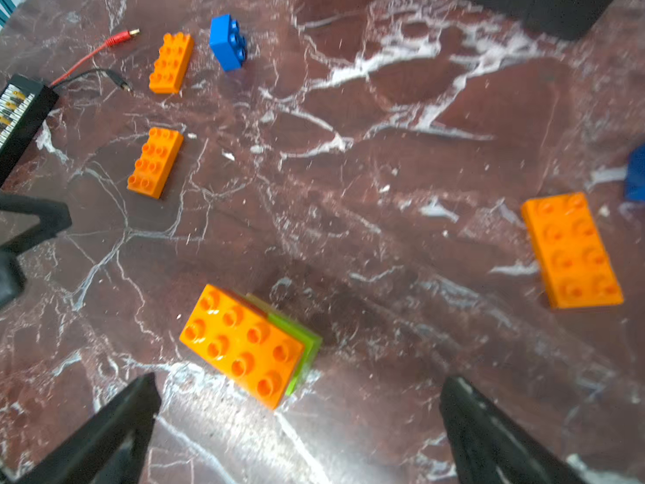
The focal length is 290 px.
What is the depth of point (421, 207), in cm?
19.5
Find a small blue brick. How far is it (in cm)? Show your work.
Pixel: (226, 42)
Opposite edges: (212, 49), (242, 36)
Size in pixels = √((242 - 212)² + (49 - 36)²) = 33 px
Physical size ≈ 2.9 cm
Depth = focal length × physical size / size in pixels = 290 × 2.9 / 33 = 25.5 cm
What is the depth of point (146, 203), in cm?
25.0
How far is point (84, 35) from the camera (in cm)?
36.7
